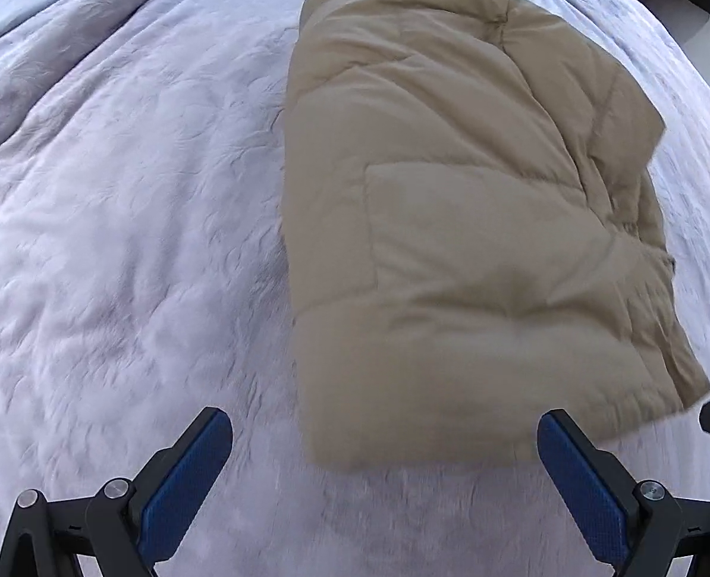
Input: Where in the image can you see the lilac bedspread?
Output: <81, 255>
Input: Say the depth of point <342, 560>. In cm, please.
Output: Depth: 15.4 centimeters.
